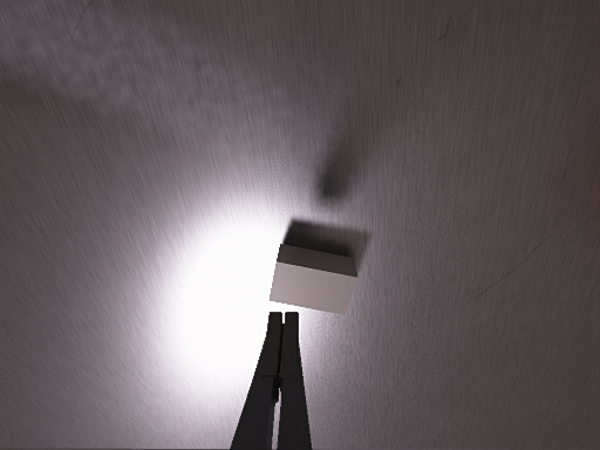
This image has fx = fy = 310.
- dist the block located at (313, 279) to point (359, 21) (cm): 12.0
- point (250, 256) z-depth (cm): 18.3
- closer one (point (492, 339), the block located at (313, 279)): block located at (313, 279)
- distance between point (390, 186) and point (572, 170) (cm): 8.5
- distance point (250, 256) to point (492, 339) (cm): 16.6
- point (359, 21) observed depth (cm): 12.7
